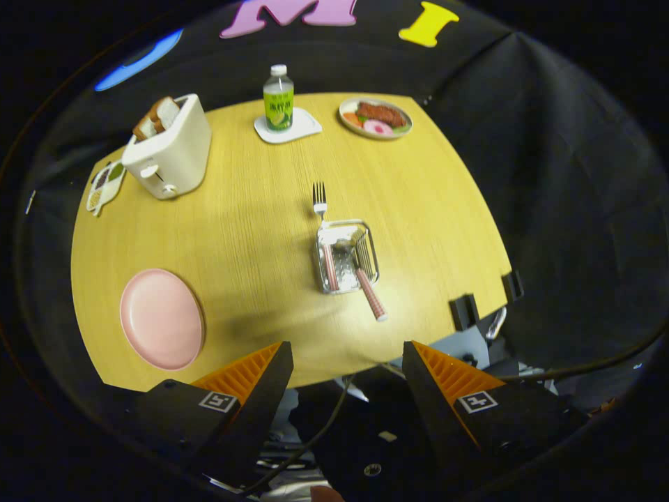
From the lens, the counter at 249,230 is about 38.8 cm away.
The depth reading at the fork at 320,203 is 37.1 cm.
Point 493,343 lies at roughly 111.1 cm from the camera.
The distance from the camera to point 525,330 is 88.5 cm.
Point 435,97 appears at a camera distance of 75.9 cm.
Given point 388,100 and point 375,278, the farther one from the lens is point 388,100.
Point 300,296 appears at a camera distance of 36.6 cm.
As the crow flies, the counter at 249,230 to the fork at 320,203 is 14.0 cm.
